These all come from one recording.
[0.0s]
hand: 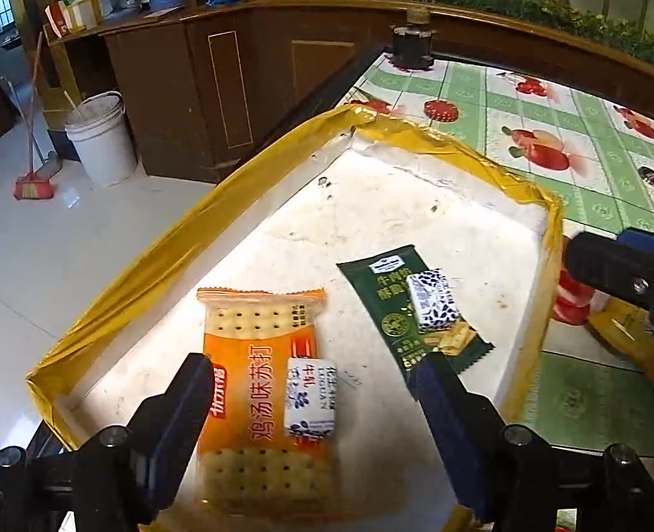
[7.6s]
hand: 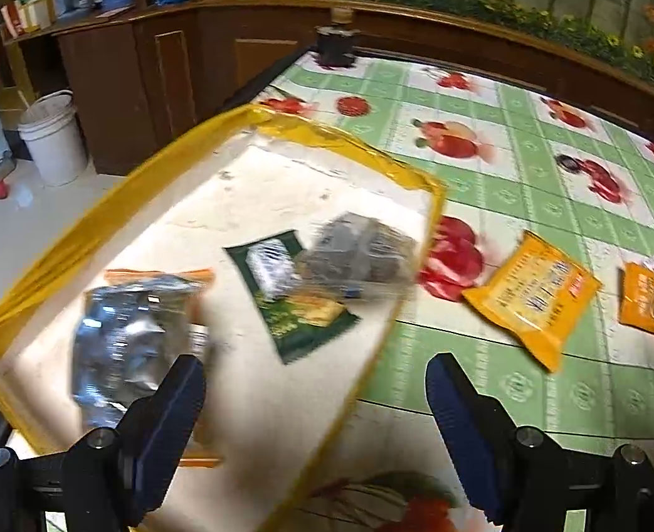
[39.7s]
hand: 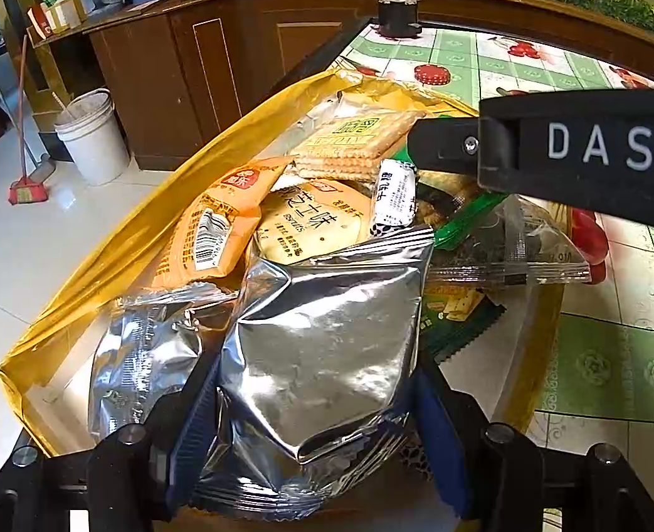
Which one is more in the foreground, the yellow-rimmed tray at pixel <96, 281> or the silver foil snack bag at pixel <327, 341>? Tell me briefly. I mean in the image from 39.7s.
I'd say the silver foil snack bag.

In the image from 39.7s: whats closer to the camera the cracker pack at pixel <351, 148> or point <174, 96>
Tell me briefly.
Should be the cracker pack at pixel <351, 148>.

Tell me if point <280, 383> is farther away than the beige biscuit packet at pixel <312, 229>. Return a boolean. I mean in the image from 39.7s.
False

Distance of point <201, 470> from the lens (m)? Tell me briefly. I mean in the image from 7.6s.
0.17 m from the camera.

